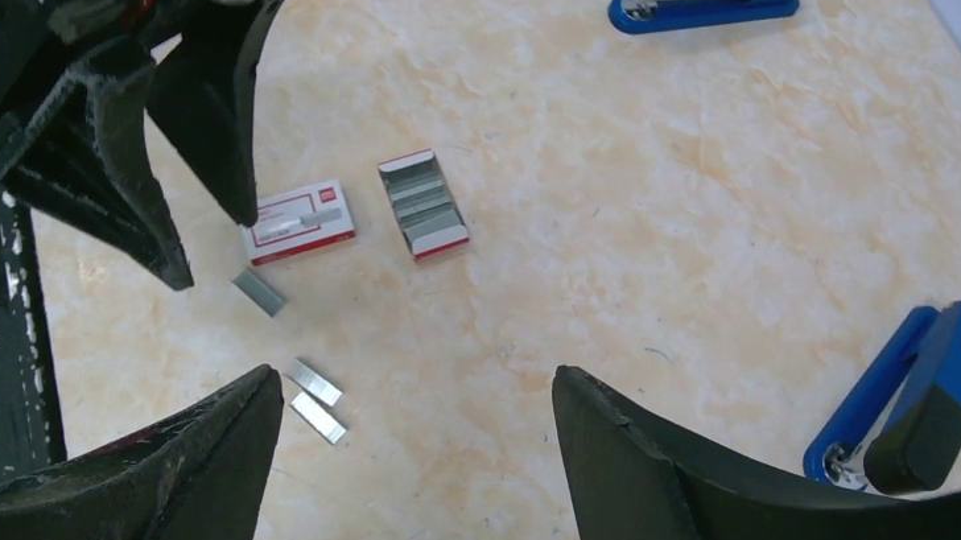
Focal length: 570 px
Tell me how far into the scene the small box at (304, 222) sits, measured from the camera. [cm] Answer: 36.5 cm
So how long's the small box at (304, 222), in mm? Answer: 68 mm
